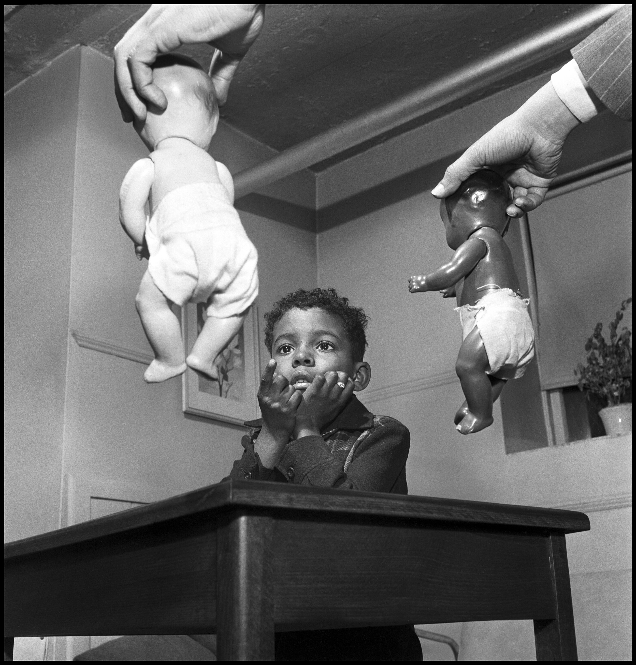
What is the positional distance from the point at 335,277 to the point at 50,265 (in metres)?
1.04

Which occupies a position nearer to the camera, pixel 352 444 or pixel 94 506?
pixel 352 444

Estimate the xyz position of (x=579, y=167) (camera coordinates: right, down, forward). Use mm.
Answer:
(768, -486, 2377)

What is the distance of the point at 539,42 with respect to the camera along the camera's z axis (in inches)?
60.4

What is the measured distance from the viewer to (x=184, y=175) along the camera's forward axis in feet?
2.25

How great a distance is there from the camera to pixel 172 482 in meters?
2.21

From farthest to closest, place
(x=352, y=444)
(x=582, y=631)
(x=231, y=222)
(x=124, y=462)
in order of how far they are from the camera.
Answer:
(x=124, y=462)
(x=582, y=631)
(x=352, y=444)
(x=231, y=222)

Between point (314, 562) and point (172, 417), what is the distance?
5.50 ft

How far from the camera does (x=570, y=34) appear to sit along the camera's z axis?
1.39m

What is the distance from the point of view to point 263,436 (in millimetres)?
1037

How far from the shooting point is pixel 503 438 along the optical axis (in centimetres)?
227

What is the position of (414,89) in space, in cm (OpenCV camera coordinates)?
(22, -55, 184)

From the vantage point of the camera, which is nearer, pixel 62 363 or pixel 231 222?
pixel 231 222

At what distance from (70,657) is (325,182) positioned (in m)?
1.83

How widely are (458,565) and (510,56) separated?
1193mm

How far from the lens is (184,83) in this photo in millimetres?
711

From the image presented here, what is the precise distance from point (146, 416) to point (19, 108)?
41.0 inches

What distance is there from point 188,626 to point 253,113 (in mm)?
2226

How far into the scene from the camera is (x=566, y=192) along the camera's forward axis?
2.43 meters

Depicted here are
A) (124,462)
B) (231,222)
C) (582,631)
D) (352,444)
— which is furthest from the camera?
(124,462)

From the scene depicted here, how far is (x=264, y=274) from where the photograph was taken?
264cm

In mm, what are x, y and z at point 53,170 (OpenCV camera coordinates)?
(-738, -453, 2256)

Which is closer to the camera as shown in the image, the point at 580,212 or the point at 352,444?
the point at 352,444
